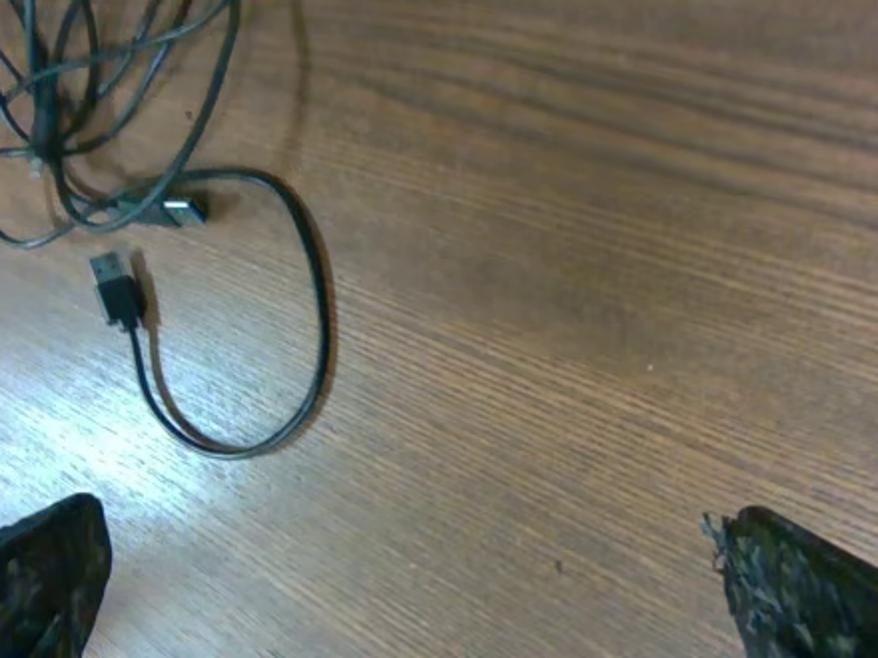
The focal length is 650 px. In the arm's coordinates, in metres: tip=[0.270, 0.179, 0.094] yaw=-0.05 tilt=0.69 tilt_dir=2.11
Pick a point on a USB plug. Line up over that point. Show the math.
USB plug: at (120, 296)
Spot straight below the gripper: (574, 458)
Gap right in the picture ~ -0.183 m
Gap up in the picture ~ 0.057 m
Picture right, in the arm's axes = (cos(yaw), sin(yaw)) = (cos(-0.05), sin(-0.05)) = (0.999, -0.050)
Picture up, in the arm's axes = (-sin(yaw), cos(yaw)) = (0.050, 0.999)
Move = gap right * picture right + gap up * picture up = -0.183 * (0.999, -0.050) + 0.057 * (0.050, 0.999) = (-0.180, 0.066) m
New position = tip + move = (0.270, 0.179) + (-0.180, 0.066) = (0.090, 0.245) m
Length of the move = sqrt((-0.180)**2 + 0.066**2) = 0.192 m
Lined up before the move (within 0.02 m)? 0.192 >= 0.02, so no
